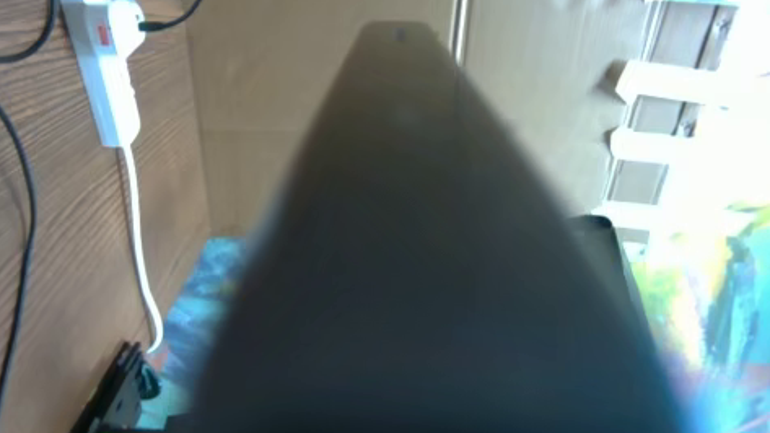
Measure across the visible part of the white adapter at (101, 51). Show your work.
Physical size ~ 6.8 cm
Edges: (76, 59), (143, 39)
Apparent size = sqrt((143 - 76)**2 + (59 - 39)**2) = 70 px
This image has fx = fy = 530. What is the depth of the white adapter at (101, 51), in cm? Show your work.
Distance = focal length * physical size / apparent size = 530 * 6.8 / 70 = 51.5 cm
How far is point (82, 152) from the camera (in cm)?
53.2
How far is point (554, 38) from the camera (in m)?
0.831
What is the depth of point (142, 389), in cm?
63.7
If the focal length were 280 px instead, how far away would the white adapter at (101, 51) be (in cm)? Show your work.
Distance = focal length * physical size / apparent size = 280 * 6.8 / 70 = 27.2 cm
